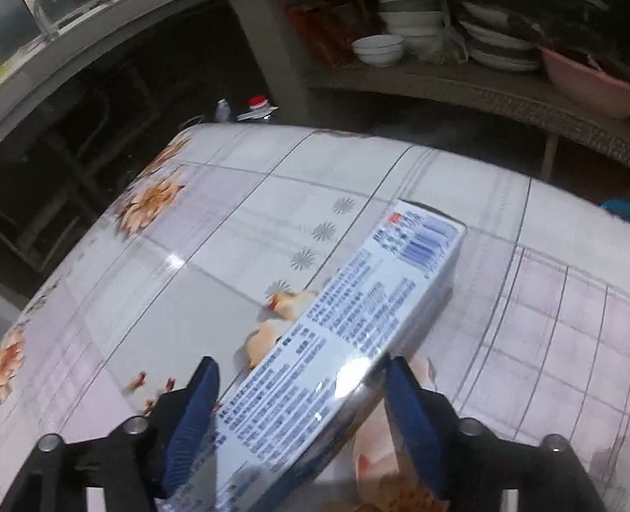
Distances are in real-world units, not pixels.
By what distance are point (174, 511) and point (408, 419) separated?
0.082 m

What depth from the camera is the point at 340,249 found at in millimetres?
189

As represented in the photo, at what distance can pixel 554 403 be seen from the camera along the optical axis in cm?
10.1

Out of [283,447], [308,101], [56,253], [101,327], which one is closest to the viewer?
[283,447]

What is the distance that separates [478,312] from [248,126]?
318 millimetres

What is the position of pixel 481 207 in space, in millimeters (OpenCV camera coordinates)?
(104, -33, 179)

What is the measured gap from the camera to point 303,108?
0.828 metres

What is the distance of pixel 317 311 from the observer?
0.112 meters

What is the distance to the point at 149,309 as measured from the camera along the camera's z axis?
0.205 meters

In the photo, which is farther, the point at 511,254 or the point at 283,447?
the point at 511,254

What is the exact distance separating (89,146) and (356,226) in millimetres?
1056

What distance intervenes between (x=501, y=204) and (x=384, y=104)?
3.207ft

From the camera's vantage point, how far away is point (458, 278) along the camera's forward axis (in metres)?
0.155

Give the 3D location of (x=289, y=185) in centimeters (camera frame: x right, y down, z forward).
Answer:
(-1.9, -5.5, 24.3)

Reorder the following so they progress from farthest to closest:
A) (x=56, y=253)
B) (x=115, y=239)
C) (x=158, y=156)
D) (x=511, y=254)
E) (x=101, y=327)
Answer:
(x=56, y=253), (x=158, y=156), (x=115, y=239), (x=101, y=327), (x=511, y=254)

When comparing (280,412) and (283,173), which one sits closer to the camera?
(280,412)

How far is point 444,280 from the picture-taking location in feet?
0.409

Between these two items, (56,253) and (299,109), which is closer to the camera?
(299,109)

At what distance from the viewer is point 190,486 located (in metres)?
0.077

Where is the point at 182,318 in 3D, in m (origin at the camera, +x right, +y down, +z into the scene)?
(-0.085, 0.039, 0.190)

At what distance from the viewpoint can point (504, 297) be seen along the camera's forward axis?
14.1cm

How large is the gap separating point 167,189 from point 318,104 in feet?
2.152

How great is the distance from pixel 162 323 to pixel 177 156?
246mm
